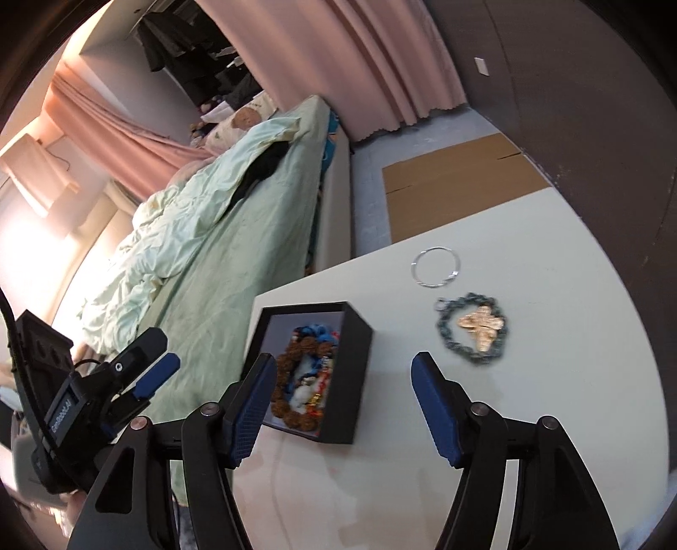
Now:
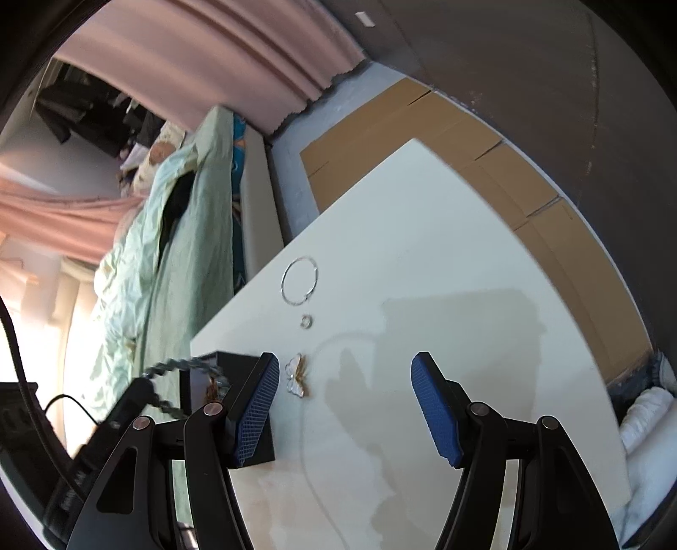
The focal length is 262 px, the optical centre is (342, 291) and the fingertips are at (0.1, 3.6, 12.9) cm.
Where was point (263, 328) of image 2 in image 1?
[380, 301]
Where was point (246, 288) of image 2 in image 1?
[349, 262]
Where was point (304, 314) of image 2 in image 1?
[440, 297]
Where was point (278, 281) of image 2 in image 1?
[409, 261]
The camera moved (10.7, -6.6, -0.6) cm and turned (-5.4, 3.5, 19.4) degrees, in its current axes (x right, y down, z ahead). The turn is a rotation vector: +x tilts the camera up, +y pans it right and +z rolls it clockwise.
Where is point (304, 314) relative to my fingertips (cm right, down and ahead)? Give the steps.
Same point in image 1: (440, 297)
Lens distortion: small
With the camera's turn undone = (440, 297) rotated by (5.4, -3.5, -19.4) degrees = (416, 243)
Shift in x = 416 - 304 = 112 px
Pixels from centre = 416 - 342 = 74 px
Depth = (focal length * move right - pixels from centre * move ahead) / shift = (262 * 10.7 - 74 * (-0.6)) / 112 = (2803.4 - (-44.4)) / 112 = 2847.8 / 112 = 25.4 cm
Right of the camera = (x - centre x) * depth / focal length = (304 - 342) * 25.4 / 262 = -3.7 cm
Down from the camera = (y - centre y) * depth / focal length = (314 - 291) * 25.4 / 262 = 2.2 cm
Offset = (right, down, depth) - fingertips = (-3.7, 2.2, 25.4) - (0.1, 3.6, 12.9) = (-3.8, -1.4, 12.5) cm
Between the fingers? no
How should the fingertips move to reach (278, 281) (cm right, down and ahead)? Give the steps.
Same point in image 1: (409, 261)
Lens distortion: small
With the camera's turn undone = (409, 261) rotated by (5.4, -3.5, -19.4) degrees = (376, 218)
Shift in x = 376 - 278 = 98 px
Pixels from centre = 376 - 342 = 34 px
Depth = (focal length * move right - pixels from centre * move ahead) / shift = (262 * 10.7 - 34 * (-0.6)) / 98 = (2803.4 - (-20.4)) / 98 = 2823.8 / 98 = 28.8 cm
Right of the camera ≈ -7.2 cm
Down from the camera ≈ -1.1 cm
Offset = (right, down, depth) - fingertips = (-7.2, -1.1, 28.8) - (0.1, 3.6, 12.9) = (-7.3, -4.7, 15.9) cm
Between the fingers? no
